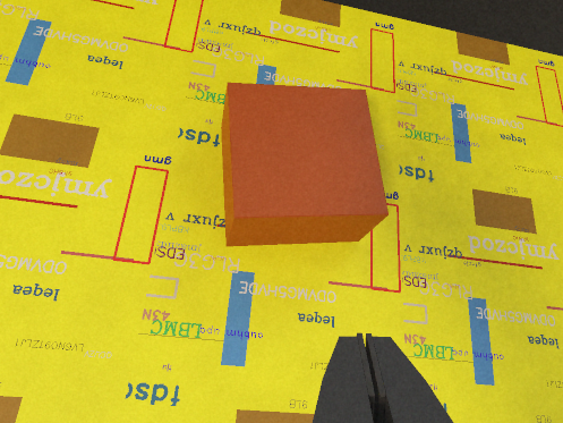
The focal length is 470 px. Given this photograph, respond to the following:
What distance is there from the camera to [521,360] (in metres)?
0.393

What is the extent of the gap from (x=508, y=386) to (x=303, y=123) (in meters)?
0.273

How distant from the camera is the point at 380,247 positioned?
1.329 feet

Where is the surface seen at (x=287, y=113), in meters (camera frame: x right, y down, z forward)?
(0.005, -0.075, 0.354)

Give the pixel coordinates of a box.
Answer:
[299,166]

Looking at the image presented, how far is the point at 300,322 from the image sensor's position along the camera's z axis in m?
0.370

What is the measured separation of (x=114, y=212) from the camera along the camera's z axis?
0.374 meters

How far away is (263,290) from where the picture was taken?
0.373 meters

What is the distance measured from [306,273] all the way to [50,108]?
25.2cm

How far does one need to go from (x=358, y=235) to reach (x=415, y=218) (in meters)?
0.071

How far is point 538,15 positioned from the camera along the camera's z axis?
0.831 metres

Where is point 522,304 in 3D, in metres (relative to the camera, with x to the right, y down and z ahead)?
(0.217, 0.083, 0.411)

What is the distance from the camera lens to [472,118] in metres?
0.477

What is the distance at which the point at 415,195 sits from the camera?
430 mm

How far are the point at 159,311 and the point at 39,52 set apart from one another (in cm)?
24.9
